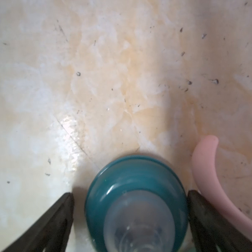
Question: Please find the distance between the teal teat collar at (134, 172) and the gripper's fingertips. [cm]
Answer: around 2.8 cm

